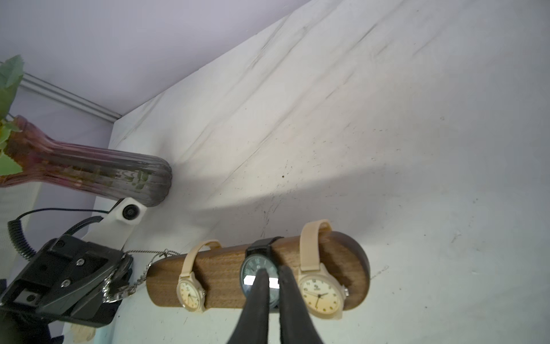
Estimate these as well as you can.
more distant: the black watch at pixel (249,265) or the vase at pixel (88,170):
The vase
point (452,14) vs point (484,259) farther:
Point (452,14)
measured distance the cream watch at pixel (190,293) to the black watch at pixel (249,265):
78 mm
